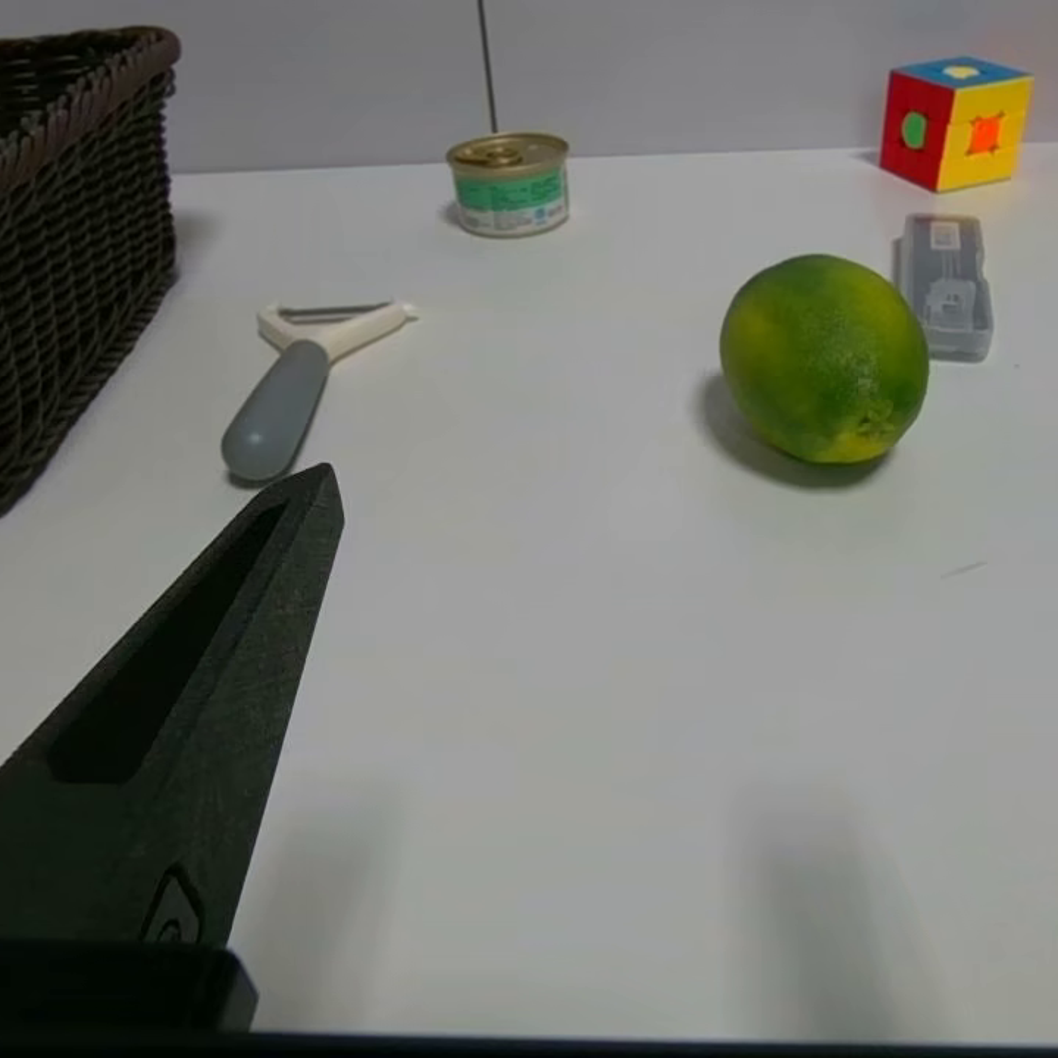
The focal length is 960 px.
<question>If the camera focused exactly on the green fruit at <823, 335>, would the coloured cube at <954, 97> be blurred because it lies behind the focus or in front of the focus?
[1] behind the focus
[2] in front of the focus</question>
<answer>[1]</answer>
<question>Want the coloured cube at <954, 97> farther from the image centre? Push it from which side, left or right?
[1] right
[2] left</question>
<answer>[2]</answer>
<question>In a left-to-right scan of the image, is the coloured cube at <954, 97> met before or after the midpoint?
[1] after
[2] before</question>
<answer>[1]</answer>
